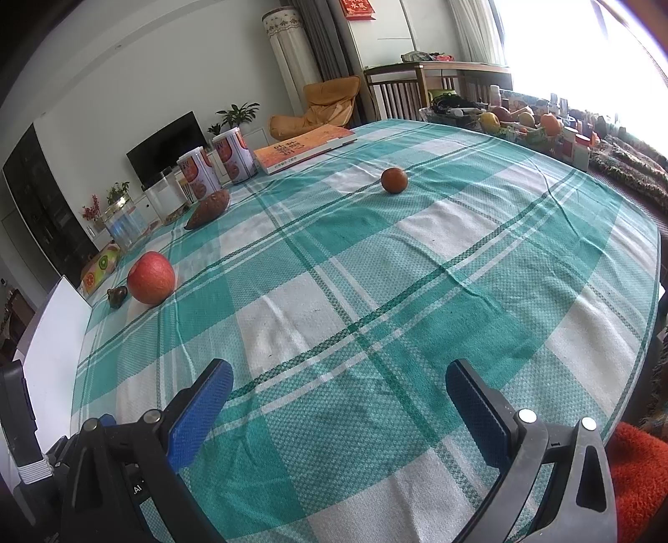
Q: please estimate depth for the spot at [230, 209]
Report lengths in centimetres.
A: The spot at [230, 209] sits about 40.5 centimetres away.
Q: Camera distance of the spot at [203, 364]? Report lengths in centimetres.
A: I'd say 18.4 centimetres.
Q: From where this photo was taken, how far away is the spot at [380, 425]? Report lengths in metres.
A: Roughly 0.124 metres.
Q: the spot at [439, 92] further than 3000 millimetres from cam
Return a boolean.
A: False
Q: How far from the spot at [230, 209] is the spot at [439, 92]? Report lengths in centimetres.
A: Just about 207.0 centimetres.
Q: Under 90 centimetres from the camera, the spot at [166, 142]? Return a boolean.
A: False
